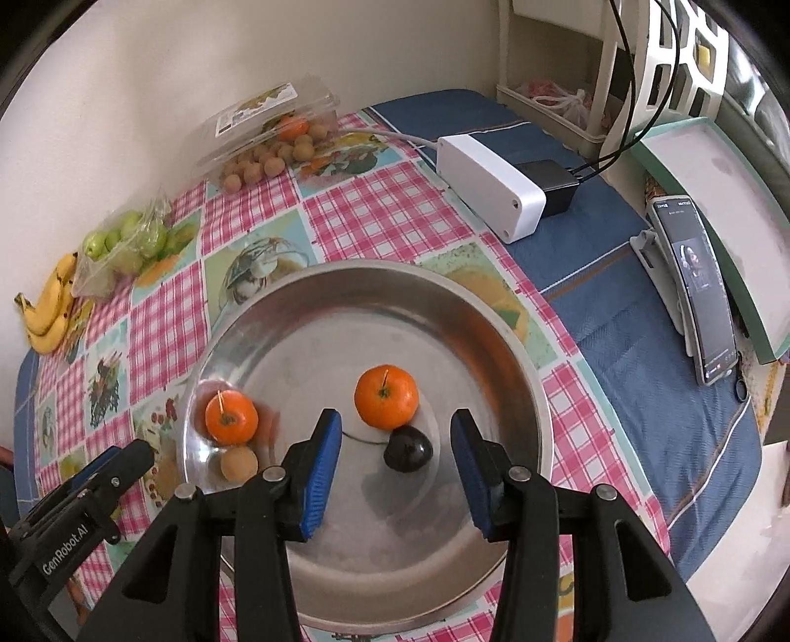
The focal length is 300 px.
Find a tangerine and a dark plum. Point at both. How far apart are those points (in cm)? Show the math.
Tangerine: pixel (386, 396), depth ≈ 16.0 cm
Dark plum: pixel (408, 450), depth ≈ 15.7 cm
Difference across the image ≈ 3.2 cm
Depth difference = 16.0 - 15.7 = 0.3 cm
Total distance = √(difference across the image² + depth difference²) = √(3.2² + 0.3²) = 3.2 cm
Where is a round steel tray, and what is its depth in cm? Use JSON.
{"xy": [494, 316], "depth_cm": 16.8}
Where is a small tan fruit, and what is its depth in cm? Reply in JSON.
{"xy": [238, 463], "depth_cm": 16.4}
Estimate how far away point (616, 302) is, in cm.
19.5
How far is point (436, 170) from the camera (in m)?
0.27
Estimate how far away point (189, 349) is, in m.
0.23
